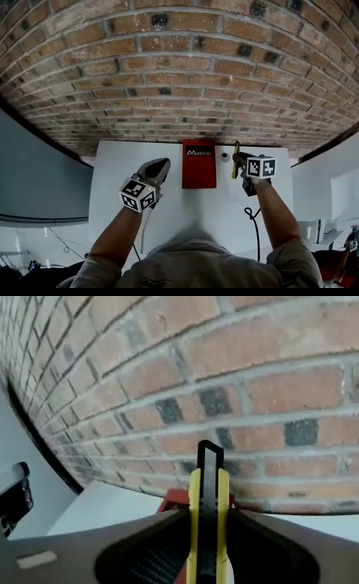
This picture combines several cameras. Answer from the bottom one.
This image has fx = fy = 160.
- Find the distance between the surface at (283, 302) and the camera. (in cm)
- 9.2 centimeters
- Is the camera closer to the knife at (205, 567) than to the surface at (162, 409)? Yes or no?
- Yes
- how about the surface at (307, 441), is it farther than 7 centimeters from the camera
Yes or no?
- Yes
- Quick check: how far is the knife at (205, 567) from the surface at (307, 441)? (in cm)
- 18.4 centimeters
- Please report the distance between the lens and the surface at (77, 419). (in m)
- 0.424 meters
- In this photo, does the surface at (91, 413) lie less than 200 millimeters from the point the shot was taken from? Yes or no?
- No
